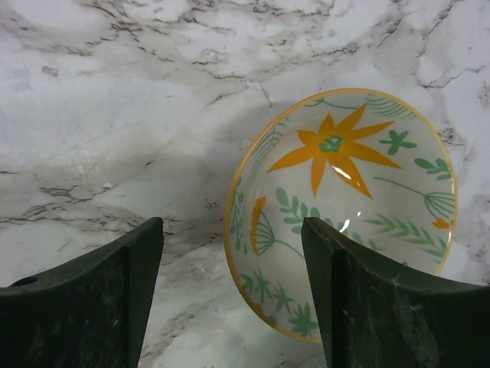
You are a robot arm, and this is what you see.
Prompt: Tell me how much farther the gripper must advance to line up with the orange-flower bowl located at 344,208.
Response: About 0.026 m.

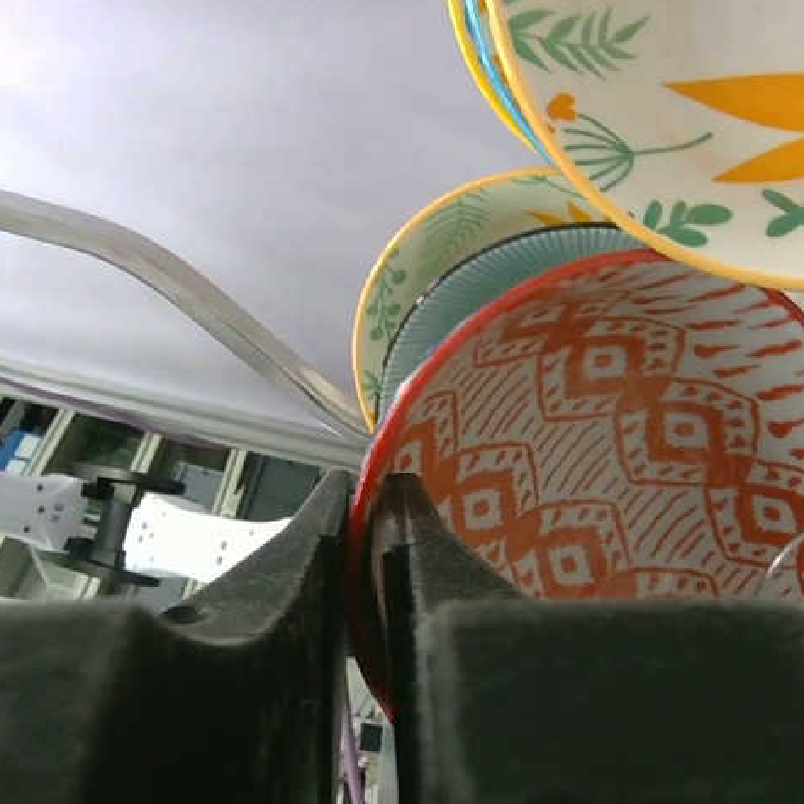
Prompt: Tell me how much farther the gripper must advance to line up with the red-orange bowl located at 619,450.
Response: About 0.017 m.

